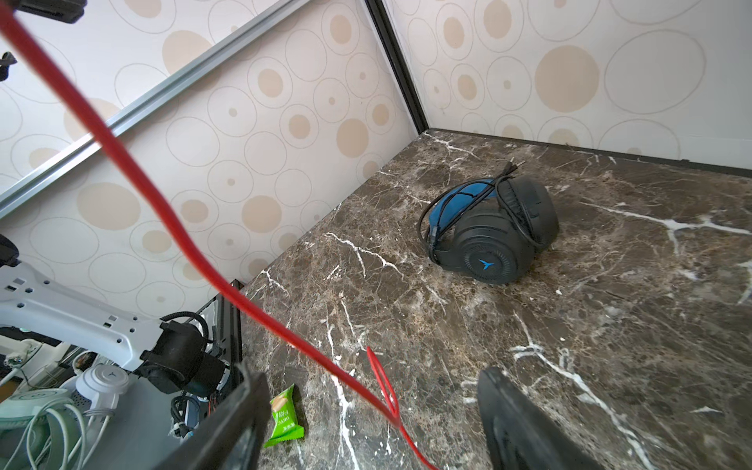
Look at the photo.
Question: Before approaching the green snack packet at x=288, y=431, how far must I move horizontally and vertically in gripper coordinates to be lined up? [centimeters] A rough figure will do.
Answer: 12 centimeters to the left, then 30 centimeters down

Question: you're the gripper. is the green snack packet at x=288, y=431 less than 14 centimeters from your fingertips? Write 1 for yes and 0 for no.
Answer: 0

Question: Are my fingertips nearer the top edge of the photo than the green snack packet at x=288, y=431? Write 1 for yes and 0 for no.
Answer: 1

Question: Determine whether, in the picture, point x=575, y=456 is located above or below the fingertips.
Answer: below

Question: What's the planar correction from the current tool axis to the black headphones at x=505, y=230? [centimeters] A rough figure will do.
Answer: 16 centimeters to the right, then 5 centimeters down

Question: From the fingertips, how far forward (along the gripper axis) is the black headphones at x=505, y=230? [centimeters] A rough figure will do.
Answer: 21 centimeters

